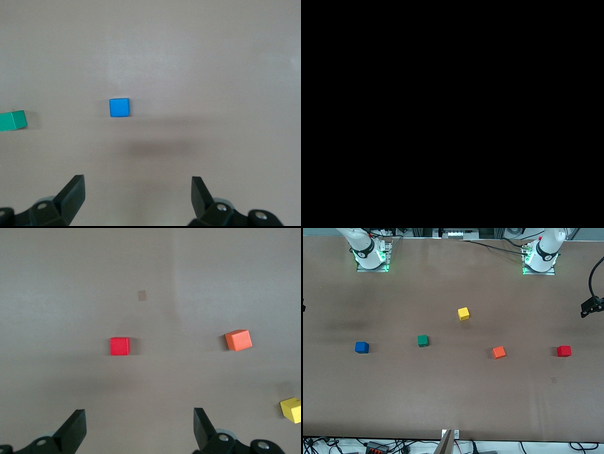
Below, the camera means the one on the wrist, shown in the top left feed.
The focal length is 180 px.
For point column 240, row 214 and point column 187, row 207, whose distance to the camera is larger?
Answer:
point column 187, row 207
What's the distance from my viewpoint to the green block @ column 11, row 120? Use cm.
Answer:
50.3
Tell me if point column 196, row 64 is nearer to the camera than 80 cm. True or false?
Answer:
True.
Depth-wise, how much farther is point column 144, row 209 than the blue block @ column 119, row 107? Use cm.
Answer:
10.0
